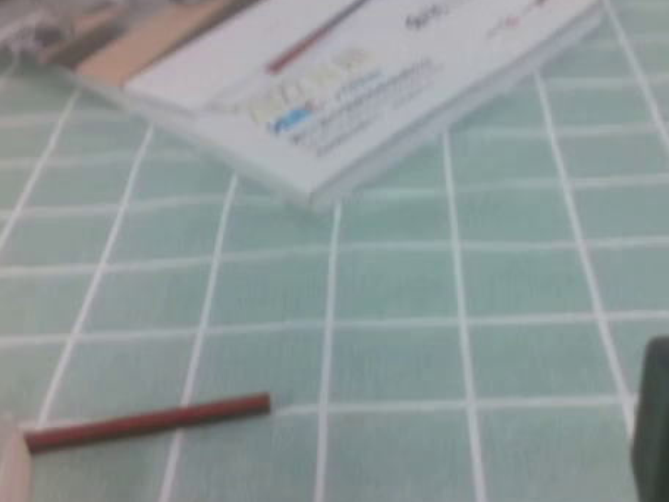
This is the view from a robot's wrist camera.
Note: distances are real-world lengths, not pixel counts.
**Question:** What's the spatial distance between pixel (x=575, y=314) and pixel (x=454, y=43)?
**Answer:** Roughly 186mm.

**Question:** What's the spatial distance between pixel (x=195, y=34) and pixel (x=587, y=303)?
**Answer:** Roughly 265mm.

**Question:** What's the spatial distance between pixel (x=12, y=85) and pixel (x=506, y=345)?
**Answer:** Roughly 325mm.

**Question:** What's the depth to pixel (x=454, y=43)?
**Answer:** Roughly 444mm.

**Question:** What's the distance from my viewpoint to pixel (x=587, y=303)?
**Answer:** Roughly 313mm.

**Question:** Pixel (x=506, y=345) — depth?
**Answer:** Roughly 302mm.

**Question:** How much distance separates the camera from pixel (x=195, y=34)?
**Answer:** Roughly 473mm.

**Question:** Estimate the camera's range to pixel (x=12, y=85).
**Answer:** Roughly 490mm.

